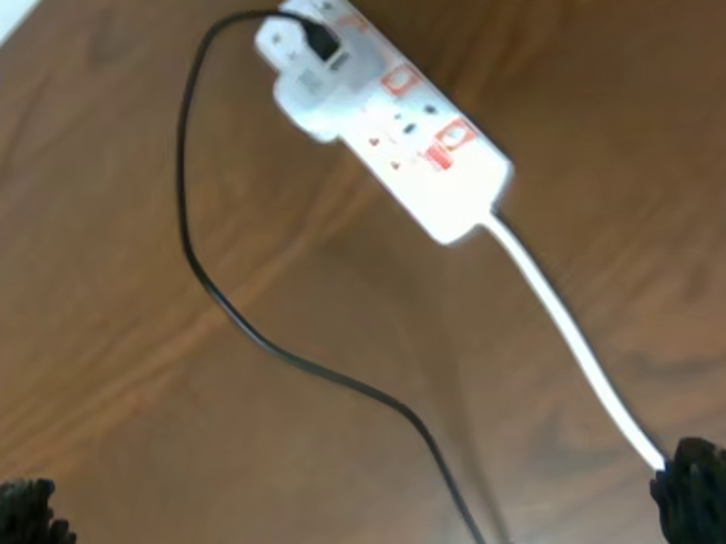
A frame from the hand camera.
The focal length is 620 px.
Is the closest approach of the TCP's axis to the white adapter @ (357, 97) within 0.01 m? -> No
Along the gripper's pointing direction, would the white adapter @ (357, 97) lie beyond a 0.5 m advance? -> No
